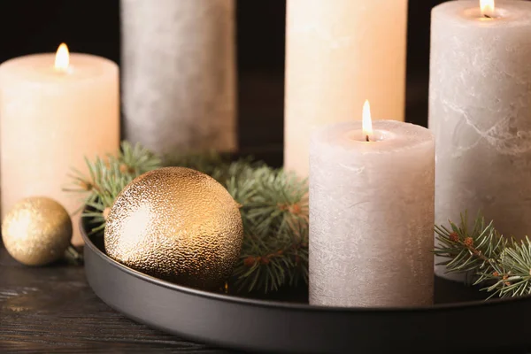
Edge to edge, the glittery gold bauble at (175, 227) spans 7.6 centimetres.
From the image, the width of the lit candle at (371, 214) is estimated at 6.7 centimetres.
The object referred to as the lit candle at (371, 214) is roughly 11.1 centimetres long.
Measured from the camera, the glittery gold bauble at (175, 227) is 87.7 centimetres away.
